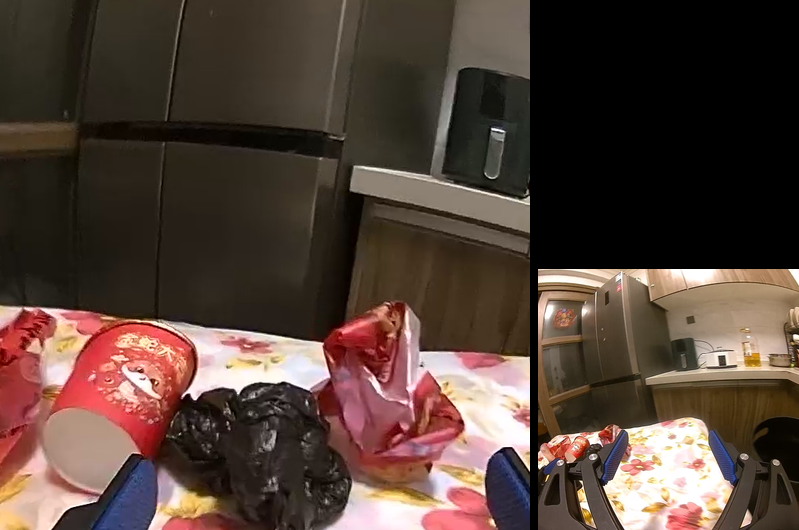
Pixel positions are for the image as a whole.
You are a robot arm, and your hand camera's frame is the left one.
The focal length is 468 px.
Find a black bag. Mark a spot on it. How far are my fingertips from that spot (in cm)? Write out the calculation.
Where the fingertips would meet: pixel (321, 457), depth ≈ 13.1 cm
Black bag: pixel (263, 461), depth ≈ 18.6 cm
Forward = object depth - fingertip depth = 18.6 - 13.1 = 5.5 cm
Right of the fingertips ≈ -2.4 cm
Down from the fingertips ≈ 1.7 cm
Total distance = sqrt(forward^2 + right^2 + down^2) = sqrt(5.5^2 + (-2.4)^2 + 1.7^2) = 6.2 cm
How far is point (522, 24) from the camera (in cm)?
102.3
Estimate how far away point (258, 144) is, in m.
0.75
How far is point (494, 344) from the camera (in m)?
0.80
